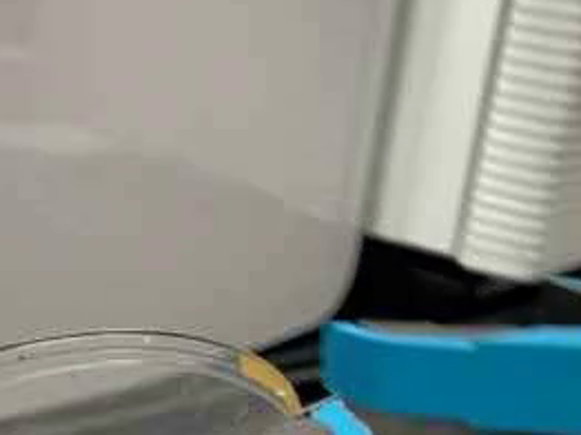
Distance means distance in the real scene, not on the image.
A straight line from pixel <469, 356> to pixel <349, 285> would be 194 mm long.
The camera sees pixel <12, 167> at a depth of 302 mm.
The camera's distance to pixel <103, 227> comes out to 333 mm.
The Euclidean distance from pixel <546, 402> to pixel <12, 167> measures 181 mm.
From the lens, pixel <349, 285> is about 510 mm away.
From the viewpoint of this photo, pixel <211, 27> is 350 mm away.
